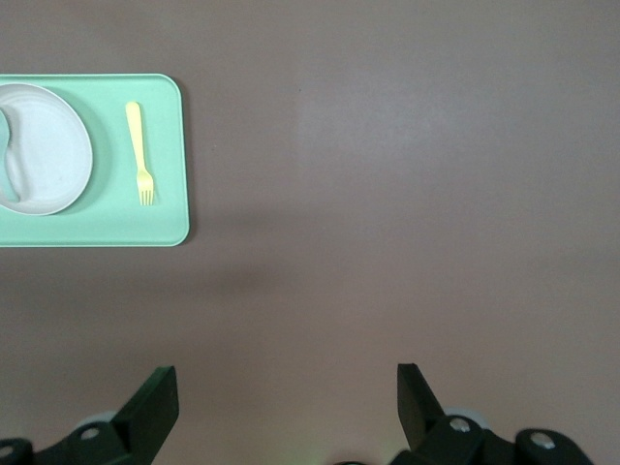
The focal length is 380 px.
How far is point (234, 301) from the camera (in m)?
0.630
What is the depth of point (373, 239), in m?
0.608
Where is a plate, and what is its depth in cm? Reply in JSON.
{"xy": [50, 150], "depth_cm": 58.5}
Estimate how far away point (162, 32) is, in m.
0.555
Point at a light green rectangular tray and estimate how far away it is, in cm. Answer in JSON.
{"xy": [107, 217], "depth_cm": 60.5}
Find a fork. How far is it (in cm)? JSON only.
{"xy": [132, 108], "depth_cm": 57.1}
